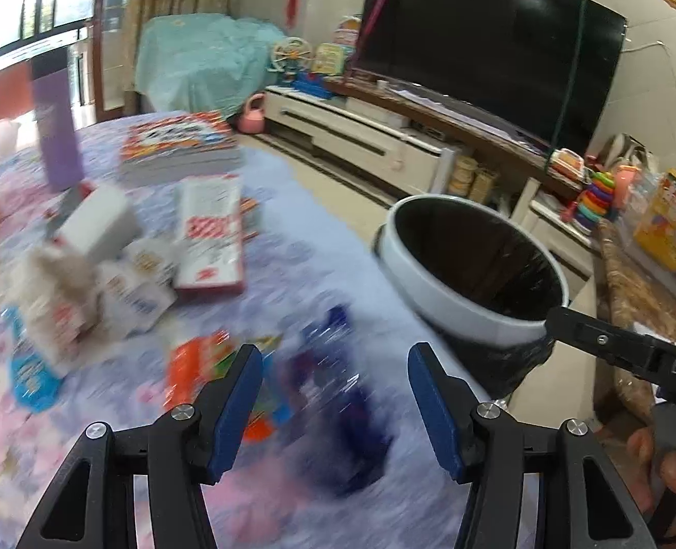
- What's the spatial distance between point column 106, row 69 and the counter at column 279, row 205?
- approximately 93.5 in
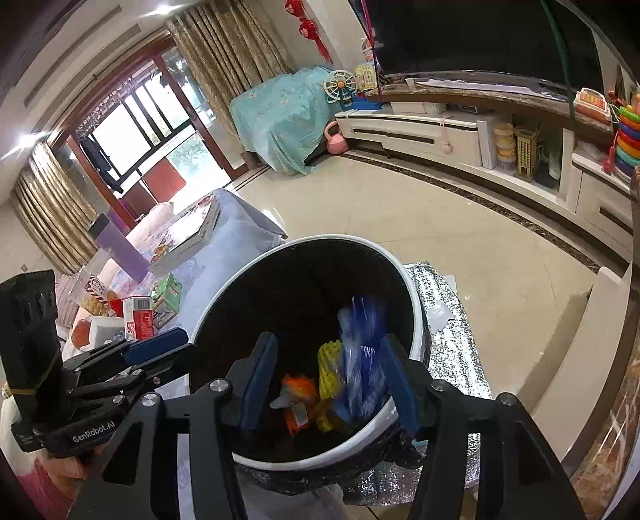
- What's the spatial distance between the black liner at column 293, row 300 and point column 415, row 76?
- approximately 50.6 in
